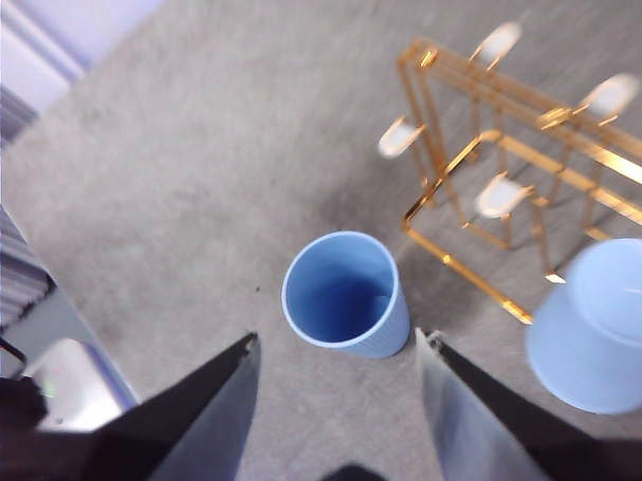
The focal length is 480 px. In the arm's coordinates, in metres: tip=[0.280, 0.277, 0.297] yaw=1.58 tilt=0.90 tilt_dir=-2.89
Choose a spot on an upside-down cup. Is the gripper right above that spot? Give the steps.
Upside-down cup: pixel (603, 322)
Where the gripper would land: (448, 461)
Gap right in the image ≈ 0.089 m
Gap up in the image ≈ 0.047 m
Image right, in the arm's axes = (cos(yaw), sin(yaw)) = (cos(1.58), sin(1.58)) = (-0.009, 1.000)
Image up, in the arm's axes = (-sin(yaw), cos(yaw)) = (-1.000, -0.009)
Move = gap right · image right + gap up · image up = 0.089 · (-0.009, 1.000) + 0.047 · (-1.000, -0.009) = (-0.048, 0.089) m
New position = tip + move = (0.280, 0.277) + (-0.048, 0.089) = (0.232, 0.366) m
Distance to move = √((-0.048)² + 0.089²) = 0.101 m
Lined up (within 0.02 m)? 0.101 ≥ 0.02, so no
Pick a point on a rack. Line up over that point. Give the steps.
Rack: pixel (501, 146)
Where the gripper would land: (448, 461)
Gap right in the image ≈ 0.073 m
Gap up in the image ≈ 0.267 m
Image right, in the arm's axes = (cos(yaw), sin(yaw)) = (cos(1.58), sin(1.58)) = (-0.009, 1.000)
Image up, in the arm's axes = (-sin(yaw), cos(yaw)) = (-1.000, -0.009)
Move = gap right · image right + gap up · image up = 0.073 · (-0.009, 1.000) + 0.267 · (-1.000, -0.009) = (-0.268, 0.071) m
New position = tip + move = (0.280, 0.277) + (-0.268, 0.071) = (0.012, 0.348) m
Distance to move = √((-0.268)² + 0.071²) = 0.277 m
Lined up to begin with (within 0.02 m)? 0.277 ≥ 0.02, so no
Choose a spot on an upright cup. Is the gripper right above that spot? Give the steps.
Upright cup: pixel (346, 294)
Where the gripper would land: (448, 461)
Gap right in the image ≈ -0.072 m
Gap up in the image ≈ 0.130 m
Image right, in the arm's axes = (cos(yaw), sin(yaw)) = (cos(1.58), sin(1.58)) = (-0.009, 1.000)
Image up, in the arm's axes = (-sin(yaw), cos(yaw)) = (-1.000, -0.009)
Move = gap right · image right + gap up · image up = -0.072 · (-0.009, 1.000) + 0.130 · (-1.000, -0.009) = (-0.129, -0.073) m
New position = tip + move = (0.280, 0.277) + (-0.129, -0.073) = (0.151, 0.204) m
Distance to move = √((-0.129)² + (-0.073)²) = 0.148 m
Lined up (within 0.02 m)? 0.148 ≥ 0.02, so no
